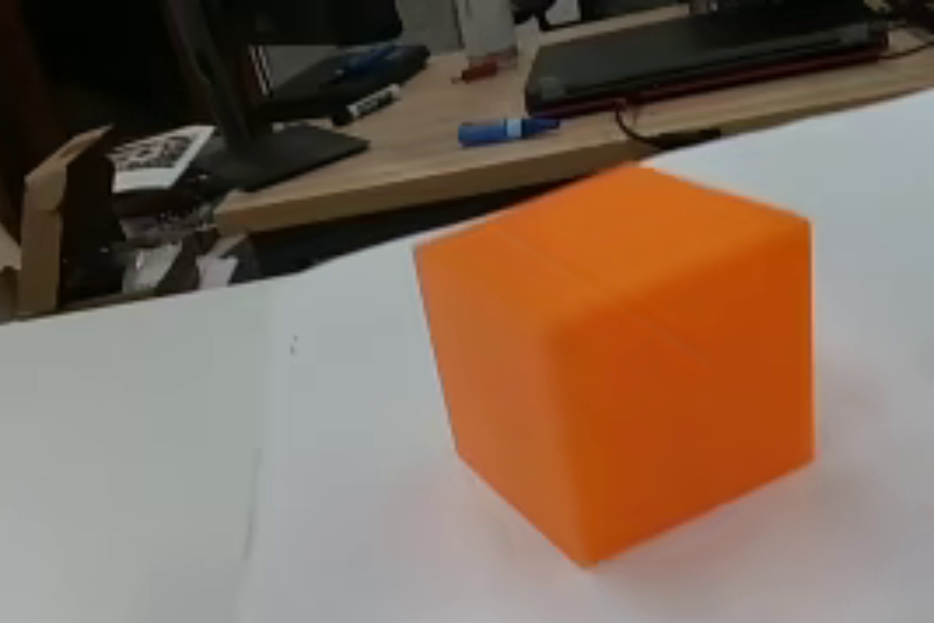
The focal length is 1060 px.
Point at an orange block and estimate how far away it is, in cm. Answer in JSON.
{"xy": [620, 323], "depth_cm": 16.6}
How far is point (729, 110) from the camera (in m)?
1.015
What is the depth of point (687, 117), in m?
1.030
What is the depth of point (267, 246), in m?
1.178
